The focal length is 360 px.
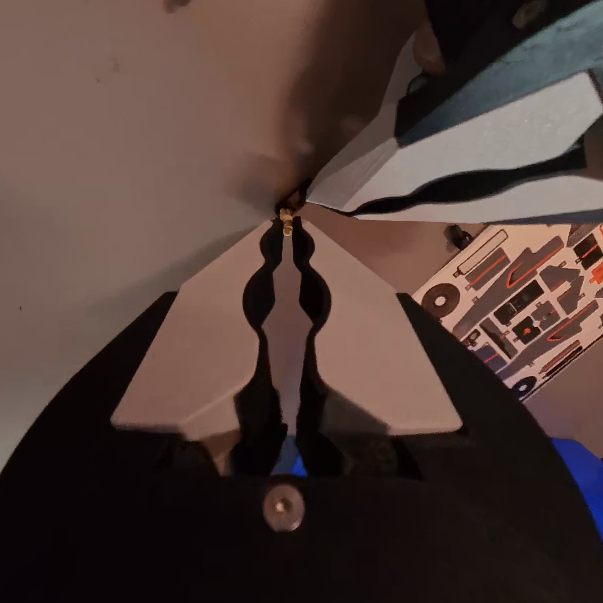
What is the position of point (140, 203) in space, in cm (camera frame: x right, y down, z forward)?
(-6.6, -4.1, 14.2)

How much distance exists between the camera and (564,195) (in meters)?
0.108

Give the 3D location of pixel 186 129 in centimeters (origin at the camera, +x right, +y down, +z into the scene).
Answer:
(-4.5, -6.8, 13.2)

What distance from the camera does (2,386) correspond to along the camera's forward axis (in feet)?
0.543

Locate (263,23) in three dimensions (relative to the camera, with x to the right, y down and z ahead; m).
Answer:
(-0.014, -0.103, 0.121)

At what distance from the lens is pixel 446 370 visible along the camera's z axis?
0.255 ft

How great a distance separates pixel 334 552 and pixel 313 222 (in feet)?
0.451

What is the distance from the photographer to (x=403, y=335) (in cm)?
8.4

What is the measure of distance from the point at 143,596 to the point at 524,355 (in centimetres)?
28.0

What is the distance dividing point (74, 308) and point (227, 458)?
119 mm

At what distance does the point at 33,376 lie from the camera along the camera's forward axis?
167mm

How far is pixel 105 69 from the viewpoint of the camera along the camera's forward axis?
0.376 feet

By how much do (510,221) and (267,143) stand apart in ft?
0.318

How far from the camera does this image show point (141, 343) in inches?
3.14

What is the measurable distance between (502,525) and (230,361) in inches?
1.99

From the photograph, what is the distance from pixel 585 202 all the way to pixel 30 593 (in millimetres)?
147

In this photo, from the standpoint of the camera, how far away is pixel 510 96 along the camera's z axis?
0.073 meters

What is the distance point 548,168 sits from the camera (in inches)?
3.91
